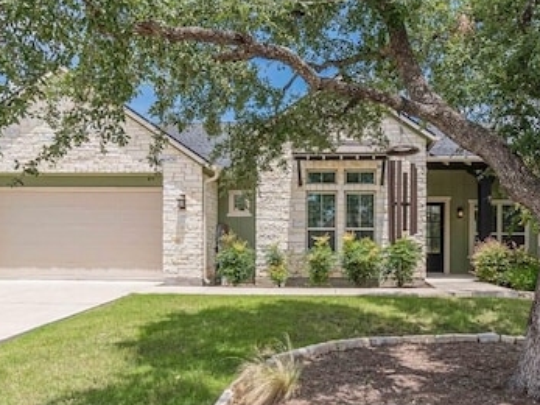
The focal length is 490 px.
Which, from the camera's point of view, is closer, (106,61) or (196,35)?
(106,61)

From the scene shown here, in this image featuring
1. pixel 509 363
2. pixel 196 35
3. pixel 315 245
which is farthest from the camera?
pixel 315 245

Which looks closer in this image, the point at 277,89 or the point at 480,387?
the point at 480,387

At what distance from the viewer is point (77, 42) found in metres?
3.36

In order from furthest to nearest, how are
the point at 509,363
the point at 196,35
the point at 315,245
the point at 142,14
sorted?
1. the point at 315,245
2. the point at 509,363
3. the point at 196,35
4. the point at 142,14

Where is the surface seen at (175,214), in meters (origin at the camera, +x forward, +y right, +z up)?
(12.78, -2.35, -0.32)

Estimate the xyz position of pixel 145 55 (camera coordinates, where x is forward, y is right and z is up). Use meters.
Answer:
(4.57, -1.07, 1.29)

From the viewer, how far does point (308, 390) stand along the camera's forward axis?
446 centimetres

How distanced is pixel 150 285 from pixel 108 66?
9499 mm

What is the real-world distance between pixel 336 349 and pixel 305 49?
3.92 m

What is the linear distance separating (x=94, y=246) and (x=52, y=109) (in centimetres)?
935

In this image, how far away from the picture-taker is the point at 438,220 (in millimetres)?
15415

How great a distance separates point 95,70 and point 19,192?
11563 millimetres

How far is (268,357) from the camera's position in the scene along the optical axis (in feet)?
17.9

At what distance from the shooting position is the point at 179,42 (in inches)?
188

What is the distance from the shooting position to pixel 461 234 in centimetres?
1521

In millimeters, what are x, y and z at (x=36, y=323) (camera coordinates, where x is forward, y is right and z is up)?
(7908, -3561, -1883)

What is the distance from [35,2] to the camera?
308 centimetres

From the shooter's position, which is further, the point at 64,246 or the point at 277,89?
the point at 64,246

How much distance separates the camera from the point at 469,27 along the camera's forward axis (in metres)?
6.10

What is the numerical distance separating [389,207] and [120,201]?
23.6 ft

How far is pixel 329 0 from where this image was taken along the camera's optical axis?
533 cm

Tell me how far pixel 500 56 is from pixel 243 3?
272 centimetres
